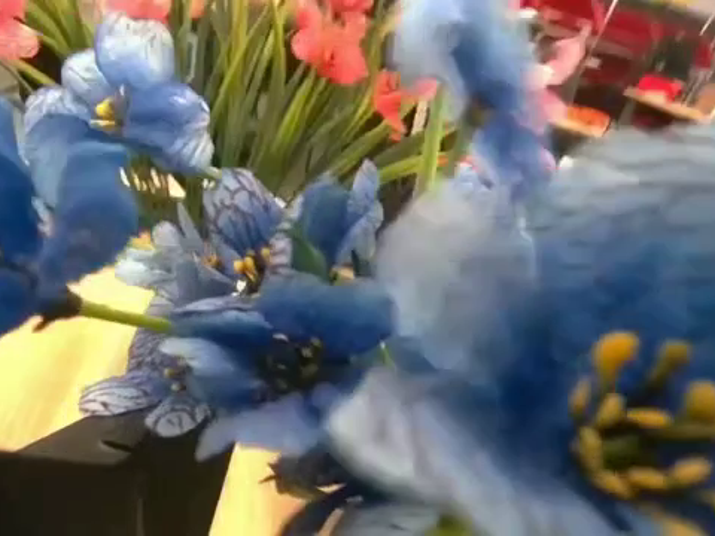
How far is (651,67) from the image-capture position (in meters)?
4.112

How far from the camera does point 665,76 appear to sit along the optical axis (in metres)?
4.138

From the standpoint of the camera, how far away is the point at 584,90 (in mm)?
3888

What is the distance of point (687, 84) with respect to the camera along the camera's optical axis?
13.299ft

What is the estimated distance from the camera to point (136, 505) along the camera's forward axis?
5.5 centimetres

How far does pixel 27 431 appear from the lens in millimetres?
341

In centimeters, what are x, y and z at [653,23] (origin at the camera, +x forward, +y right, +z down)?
(403.1, 240.8, -200.2)

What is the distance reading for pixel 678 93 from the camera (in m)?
3.938

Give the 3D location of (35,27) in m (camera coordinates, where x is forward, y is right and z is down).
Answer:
(0.167, -0.117, -0.087)

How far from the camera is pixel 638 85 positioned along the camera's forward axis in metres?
3.972

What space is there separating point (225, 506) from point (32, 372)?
0.201 meters
